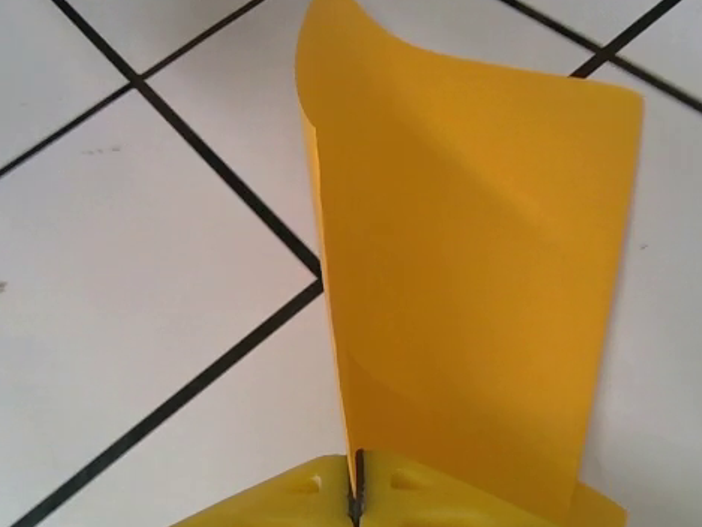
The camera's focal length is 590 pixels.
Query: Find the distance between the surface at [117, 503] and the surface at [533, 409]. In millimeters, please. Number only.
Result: 90
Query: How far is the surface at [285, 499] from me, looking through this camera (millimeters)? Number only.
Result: 75
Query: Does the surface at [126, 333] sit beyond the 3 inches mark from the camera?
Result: Yes
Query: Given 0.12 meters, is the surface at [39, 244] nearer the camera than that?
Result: No
